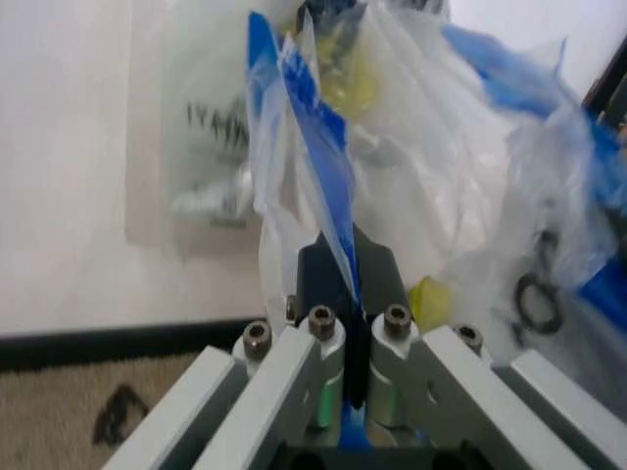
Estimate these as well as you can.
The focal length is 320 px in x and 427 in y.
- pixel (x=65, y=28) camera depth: 27 centimeters
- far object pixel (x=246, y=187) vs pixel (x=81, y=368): Pixel (x=81, y=368)
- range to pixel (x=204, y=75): 28 centimeters
